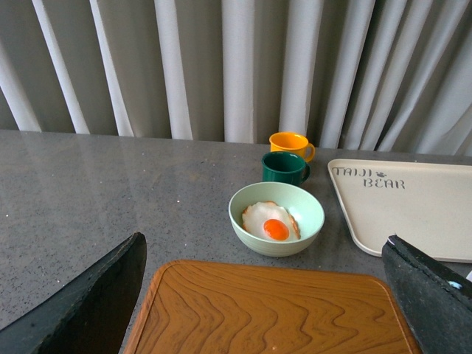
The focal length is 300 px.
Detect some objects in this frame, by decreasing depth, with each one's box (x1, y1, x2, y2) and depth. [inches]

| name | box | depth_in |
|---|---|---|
| yellow mug | [269, 132, 315, 162] | 24.8 |
| green mug | [262, 151, 310, 186] | 21.1 |
| cream tray | [328, 159, 472, 263] | 20.1 |
| fried egg | [242, 201, 300, 241] | 17.2 |
| light green bowl | [229, 181, 324, 257] | 17.1 |
| brown wooden tray | [125, 260, 420, 354] | 12.9 |

